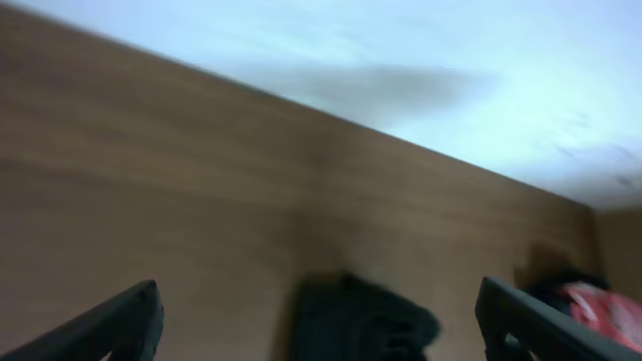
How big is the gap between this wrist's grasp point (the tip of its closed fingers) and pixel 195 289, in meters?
0.285

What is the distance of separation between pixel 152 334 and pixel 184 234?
271 mm

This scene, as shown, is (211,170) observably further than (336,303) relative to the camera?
No

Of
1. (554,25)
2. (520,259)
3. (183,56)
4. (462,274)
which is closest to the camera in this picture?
(554,25)

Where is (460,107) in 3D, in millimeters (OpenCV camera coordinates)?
(187, -99, 437)

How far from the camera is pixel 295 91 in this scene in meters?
0.425

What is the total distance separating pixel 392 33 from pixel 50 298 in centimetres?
39.1

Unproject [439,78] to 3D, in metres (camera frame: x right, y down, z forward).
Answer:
(0.138, -0.120, 0.380)

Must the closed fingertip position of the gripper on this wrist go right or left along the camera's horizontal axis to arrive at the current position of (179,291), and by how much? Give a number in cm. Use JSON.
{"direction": "left", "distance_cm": 14.4}

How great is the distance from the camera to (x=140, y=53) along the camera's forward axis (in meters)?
0.361

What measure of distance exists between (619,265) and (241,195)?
94.4cm

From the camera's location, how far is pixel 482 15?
0.947 feet

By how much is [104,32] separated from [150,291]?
356mm

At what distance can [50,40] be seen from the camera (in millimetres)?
321

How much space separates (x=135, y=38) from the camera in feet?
1.125

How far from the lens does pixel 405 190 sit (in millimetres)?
523

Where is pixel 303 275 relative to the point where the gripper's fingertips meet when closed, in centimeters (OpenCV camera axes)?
(-2.2, 8.2, 30.6)

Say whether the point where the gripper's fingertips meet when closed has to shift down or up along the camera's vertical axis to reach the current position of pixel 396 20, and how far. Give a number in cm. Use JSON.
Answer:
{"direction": "up", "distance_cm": 18.3}

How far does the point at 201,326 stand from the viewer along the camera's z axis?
0.331m

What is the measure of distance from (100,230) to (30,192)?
0.212 ft

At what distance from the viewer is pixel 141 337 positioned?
0.085 meters

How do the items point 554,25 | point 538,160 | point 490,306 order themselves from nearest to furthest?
point 490,306, point 554,25, point 538,160

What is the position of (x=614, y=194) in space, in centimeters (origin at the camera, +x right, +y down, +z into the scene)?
(68.2, 3.0, 75.1)

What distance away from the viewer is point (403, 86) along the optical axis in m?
0.399

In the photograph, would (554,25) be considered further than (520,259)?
No

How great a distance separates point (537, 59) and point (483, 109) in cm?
10.6

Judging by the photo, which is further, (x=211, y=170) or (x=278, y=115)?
(x=278, y=115)
